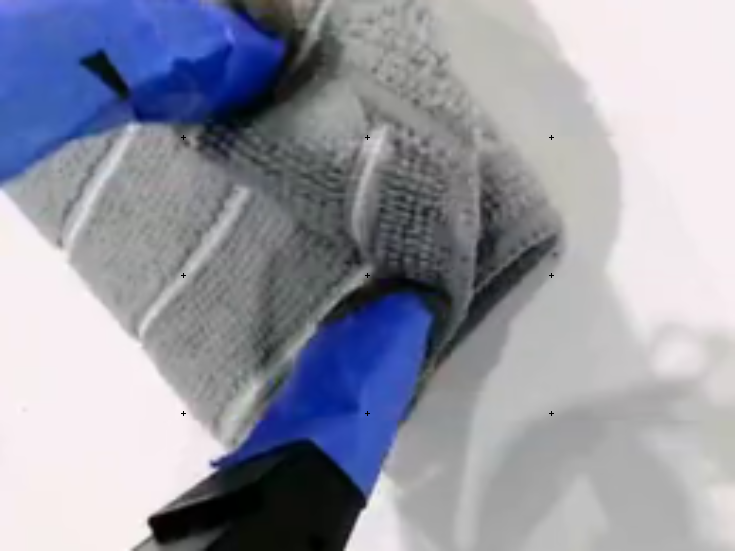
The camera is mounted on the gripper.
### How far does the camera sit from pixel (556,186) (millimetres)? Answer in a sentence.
The range from the camera to pixel (556,186) is 165 millimetres.

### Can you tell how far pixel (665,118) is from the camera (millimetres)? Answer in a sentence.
Pixel (665,118) has a depth from the camera of 153 millimetres.

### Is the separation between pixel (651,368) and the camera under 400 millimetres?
Yes.

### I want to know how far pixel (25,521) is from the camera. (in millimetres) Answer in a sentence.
From the lens, pixel (25,521) is about 238 millimetres away.

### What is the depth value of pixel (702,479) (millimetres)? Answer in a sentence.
Judging by eye, pixel (702,479) is 167 millimetres from the camera.

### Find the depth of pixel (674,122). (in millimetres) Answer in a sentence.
The range from the camera to pixel (674,122) is 152 millimetres.

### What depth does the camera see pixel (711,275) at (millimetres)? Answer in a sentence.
The z-distance from the camera to pixel (711,275) is 158 millimetres.

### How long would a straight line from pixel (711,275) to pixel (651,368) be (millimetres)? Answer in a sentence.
The straight-line distance between pixel (711,275) and pixel (651,368) is 20 millimetres.

